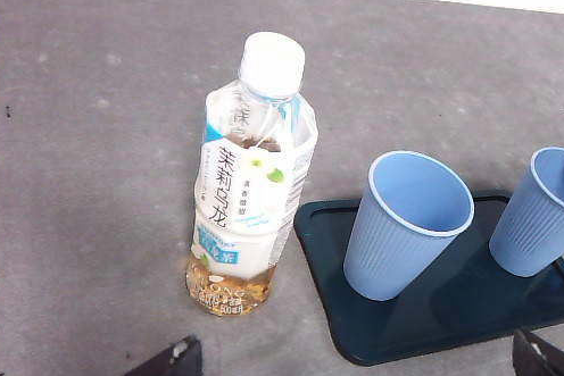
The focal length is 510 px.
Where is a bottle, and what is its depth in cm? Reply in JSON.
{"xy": [260, 138], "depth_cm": 26.7}
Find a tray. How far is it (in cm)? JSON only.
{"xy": [465, 302], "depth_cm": 45.8}
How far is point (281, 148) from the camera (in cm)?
27.1
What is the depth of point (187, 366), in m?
0.112
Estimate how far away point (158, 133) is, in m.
0.478
